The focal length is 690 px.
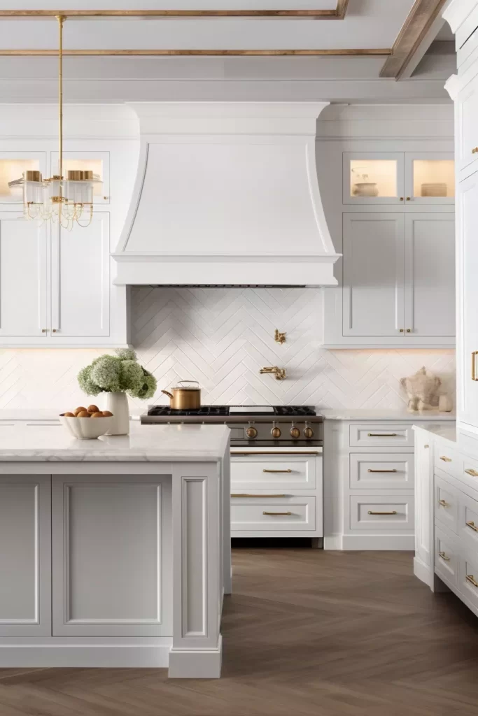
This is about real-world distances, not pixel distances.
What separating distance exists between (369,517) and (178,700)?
2449 mm

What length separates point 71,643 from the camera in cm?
283

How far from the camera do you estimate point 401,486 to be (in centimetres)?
471

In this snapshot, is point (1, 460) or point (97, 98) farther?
point (97, 98)

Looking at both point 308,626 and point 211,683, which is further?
point 308,626

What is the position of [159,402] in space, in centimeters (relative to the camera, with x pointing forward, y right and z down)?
(532, -62, 34)

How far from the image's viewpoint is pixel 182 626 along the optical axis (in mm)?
2707

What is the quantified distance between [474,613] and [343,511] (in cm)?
161

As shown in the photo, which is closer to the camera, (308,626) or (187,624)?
(187,624)

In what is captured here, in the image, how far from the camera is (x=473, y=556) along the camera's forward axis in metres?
3.11

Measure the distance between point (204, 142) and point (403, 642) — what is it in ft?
11.0

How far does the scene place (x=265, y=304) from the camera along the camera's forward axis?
5.28 metres

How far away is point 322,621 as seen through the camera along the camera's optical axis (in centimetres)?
333

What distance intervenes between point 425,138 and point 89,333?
277 cm

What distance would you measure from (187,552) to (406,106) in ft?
11.8

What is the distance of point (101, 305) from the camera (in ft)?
16.0

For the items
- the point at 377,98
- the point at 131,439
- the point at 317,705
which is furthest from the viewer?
the point at 377,98

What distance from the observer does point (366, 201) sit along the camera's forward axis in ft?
16.1

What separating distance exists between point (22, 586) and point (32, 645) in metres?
0.25

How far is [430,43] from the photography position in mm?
3969

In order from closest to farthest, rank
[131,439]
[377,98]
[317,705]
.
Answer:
[317,705]
[131,439]
[377,98]

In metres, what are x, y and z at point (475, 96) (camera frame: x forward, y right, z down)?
(3.14, 1.08, -1.20)

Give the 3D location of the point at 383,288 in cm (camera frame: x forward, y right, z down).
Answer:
(491, 104, -50)
